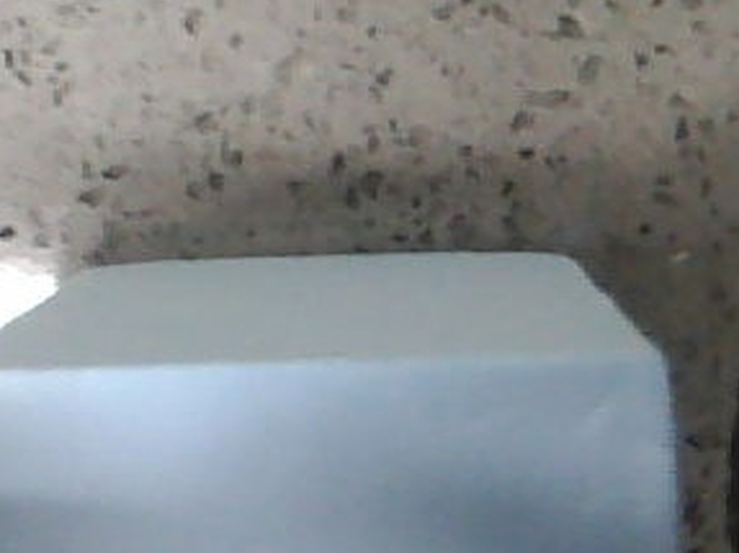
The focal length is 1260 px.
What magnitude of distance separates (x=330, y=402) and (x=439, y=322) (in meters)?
0.017

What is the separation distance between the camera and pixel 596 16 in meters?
0.151

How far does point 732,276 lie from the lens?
6.16 inches

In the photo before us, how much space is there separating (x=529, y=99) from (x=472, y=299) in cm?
3.9

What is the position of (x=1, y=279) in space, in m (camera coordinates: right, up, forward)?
(-0.046, 0.000, 0.157)

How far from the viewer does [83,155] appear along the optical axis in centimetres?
15.4

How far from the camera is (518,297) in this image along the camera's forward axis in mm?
124

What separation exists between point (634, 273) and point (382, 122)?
0.035 m

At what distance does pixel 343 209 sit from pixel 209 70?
0.024m

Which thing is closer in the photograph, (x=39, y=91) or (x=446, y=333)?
(x=446, y=333)

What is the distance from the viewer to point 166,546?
0.328 feet

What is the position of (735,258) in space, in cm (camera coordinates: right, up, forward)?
(4.4, 0.2, 15.6)

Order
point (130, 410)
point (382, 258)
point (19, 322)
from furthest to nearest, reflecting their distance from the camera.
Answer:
point (382, 258) → point (19, 322) → point (130, 410)

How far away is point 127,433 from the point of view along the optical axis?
0.324 feet

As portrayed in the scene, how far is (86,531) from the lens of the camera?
0.100m

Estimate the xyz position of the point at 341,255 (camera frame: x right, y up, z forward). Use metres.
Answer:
(-0.003, 0.003, 0.155)

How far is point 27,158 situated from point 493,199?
58mm

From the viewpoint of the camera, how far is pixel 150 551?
0.329 feet

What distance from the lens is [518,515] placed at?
0.329ft

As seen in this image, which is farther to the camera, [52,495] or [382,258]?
[382,258]

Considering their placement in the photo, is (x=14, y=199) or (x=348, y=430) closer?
(x=348, y=430)

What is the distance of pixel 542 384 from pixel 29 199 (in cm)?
8.1

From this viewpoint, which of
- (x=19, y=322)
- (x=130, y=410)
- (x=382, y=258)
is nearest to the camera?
(x=130, y=410)
